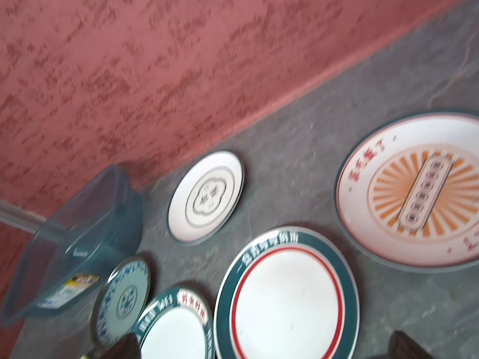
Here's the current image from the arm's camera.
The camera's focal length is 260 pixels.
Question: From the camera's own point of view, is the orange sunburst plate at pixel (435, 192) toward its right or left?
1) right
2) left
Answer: 1

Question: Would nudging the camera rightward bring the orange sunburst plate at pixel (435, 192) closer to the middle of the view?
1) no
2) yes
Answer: 2

